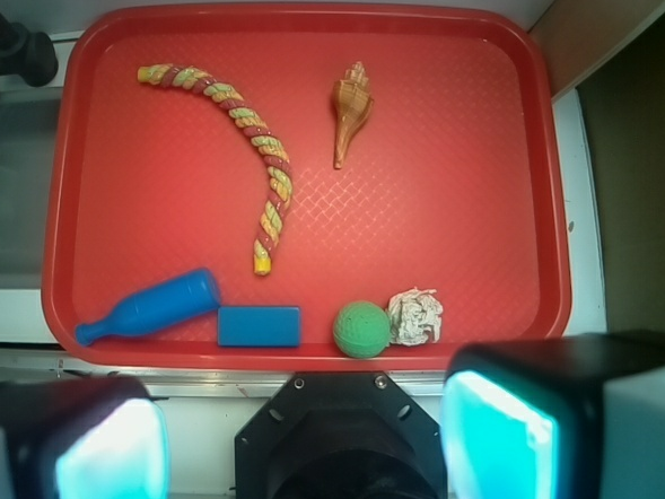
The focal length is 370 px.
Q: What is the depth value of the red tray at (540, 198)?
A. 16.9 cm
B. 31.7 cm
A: B
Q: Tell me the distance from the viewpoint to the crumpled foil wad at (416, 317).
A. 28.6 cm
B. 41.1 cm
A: A
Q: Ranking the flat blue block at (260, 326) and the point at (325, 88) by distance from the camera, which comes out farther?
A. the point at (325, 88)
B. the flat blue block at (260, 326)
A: A
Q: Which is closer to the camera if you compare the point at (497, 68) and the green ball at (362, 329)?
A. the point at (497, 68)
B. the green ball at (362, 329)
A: B
